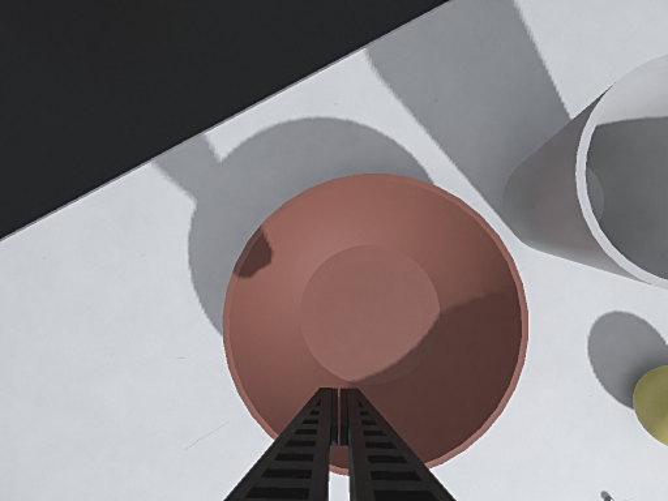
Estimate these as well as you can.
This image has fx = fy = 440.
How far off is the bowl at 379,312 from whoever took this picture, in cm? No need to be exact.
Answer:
It's 23 cm away.
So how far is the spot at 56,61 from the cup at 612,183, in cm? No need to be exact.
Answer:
That's roughly 134 cm.
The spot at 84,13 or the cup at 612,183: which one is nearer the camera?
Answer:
The closer one is the cup at 612,183.
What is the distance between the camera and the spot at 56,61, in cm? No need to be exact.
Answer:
It's roughly 115 cm from the lens.
